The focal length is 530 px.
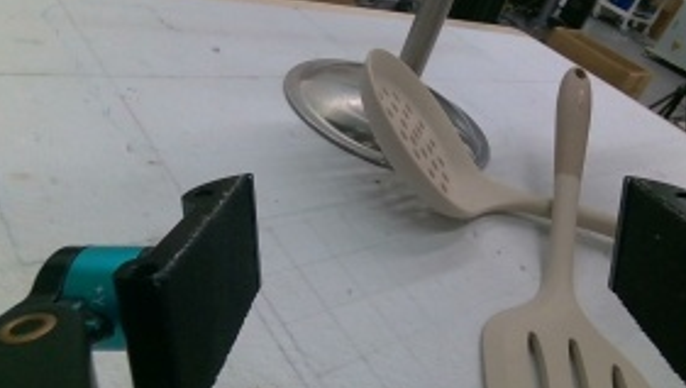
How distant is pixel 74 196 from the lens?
0.213 meters

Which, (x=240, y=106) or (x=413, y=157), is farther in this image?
(x=240, y=106)

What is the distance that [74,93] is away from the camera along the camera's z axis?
26.9 centimetres

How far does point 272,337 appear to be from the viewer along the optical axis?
0.188 metres

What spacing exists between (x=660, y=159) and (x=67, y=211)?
1.611 feet

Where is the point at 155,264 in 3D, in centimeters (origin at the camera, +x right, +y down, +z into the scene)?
(-2.4, 0.9, 6.9)

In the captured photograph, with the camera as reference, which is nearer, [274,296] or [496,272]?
[274,296]

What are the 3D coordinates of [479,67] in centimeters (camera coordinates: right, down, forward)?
(13.9, -12.8, 52.3)

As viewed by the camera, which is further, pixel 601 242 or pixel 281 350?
pixel 601 242

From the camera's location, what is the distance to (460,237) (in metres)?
0.273

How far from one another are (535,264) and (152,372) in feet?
0.787

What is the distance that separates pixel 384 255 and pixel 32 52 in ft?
0.692

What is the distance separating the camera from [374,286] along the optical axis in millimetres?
224

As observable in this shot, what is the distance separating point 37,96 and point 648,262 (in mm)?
264

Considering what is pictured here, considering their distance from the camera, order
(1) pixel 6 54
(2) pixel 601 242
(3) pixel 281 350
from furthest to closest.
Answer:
(2) pixel 601 242
(1) pixel 6 54
(3) pixel 281 350

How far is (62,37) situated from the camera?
308 mm

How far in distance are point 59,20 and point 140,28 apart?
0.147 feet

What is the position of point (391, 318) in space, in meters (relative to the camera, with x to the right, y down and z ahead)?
(0.020, 0.050, 0.212)

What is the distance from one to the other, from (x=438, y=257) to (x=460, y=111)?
0.179m

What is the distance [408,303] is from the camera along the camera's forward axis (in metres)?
0.222

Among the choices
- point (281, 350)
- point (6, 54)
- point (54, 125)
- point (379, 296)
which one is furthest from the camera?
point (6, 54)

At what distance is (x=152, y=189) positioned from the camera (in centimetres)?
23.1

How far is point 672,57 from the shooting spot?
11.947 ft
